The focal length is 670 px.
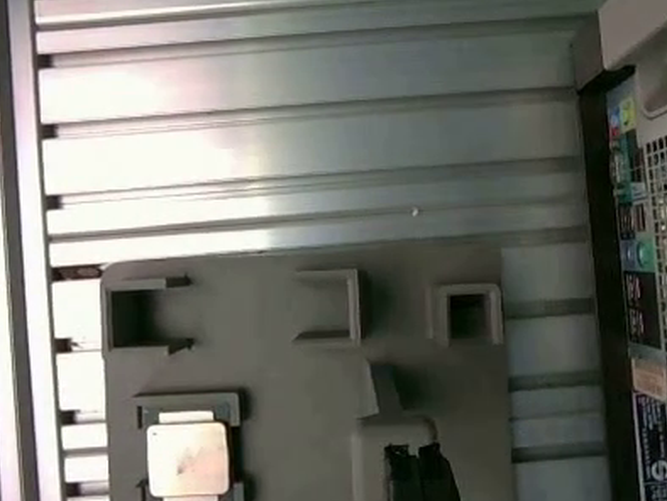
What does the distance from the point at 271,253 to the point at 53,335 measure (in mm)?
131

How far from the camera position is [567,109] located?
1.198 ft

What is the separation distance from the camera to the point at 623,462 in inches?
13.61

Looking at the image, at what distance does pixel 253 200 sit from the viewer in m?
0.373

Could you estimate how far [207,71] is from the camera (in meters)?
0.376

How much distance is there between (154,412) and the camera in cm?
35.7

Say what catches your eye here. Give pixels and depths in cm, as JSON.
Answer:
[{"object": "grey fixture plate", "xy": [281, 332], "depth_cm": 36.5}, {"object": "cpu", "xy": [188, 462], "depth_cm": 35.3}]

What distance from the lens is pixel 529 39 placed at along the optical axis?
1.202 ft

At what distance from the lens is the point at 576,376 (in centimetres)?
36.4

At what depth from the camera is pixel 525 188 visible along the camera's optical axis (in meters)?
0.367

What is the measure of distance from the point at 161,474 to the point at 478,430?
0.169 meters

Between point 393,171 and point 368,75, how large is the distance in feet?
0.182

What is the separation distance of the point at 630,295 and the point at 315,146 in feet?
0.607

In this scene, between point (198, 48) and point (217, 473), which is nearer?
point (217, 473)

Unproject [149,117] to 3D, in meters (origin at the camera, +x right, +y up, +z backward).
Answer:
(-0.102, 0.074, -0.377)

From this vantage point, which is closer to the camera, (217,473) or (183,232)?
(217,473)

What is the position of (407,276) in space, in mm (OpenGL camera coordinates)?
(40, -14, -365)
